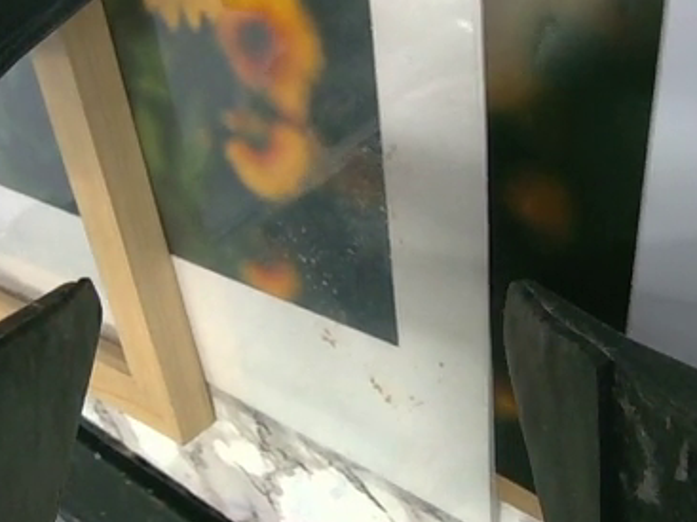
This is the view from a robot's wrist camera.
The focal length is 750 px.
Which is more close to camera, the spot at pixel <86, 467> or the spot at pixel <230, 16>? Answer in a sentence. Answer: Of the spot at pixel <86, 467> and the spot at pixel <230, 16>, the shallower in depth is the spot at pixel <230, 16>.
Which is more close to camera, the spot at pixel <405, 259> or the spot at pixel <261, 517>? Answer in a sentence. Answer: Of the spot at pixel <405, 259> and the spot at pixel <261, 517>, the shallower in depth is the spot at pixel <405, 259>.
Which is more close to camera, the spot at pixel <221, 12> or the spot at pixel <627, 319>? Answer in a sentence. Answer: Of the spot at pixel <221, 12> and the spot at pixel <627, 319>, the shallower in depth is the spot at pixel <627, 319>.
Quick check: how far is the spot at pixel <230, 16> from the spot at pixel <405, 259>? Answer in a sentence. Answer: Going straight from the spot at pixel <230, 16> to the spot at pixel <405, 259> covers 7.0cm.
Could you tell me how far apart the spot at pixel <274, 50> and the spot at pixel <627, 319> really are? Answer in a sentence. Answer: The spot at pixel <627, 319> lies at a distance from the spot at pixel <274, 50> of about 9.4cm.
Camera-to-spot at pixel <274, 50> range? Answer in a sentence. Answer: Relative to the camera, the spot at pixel <274, 50> sits at a depth of 16.7cm.
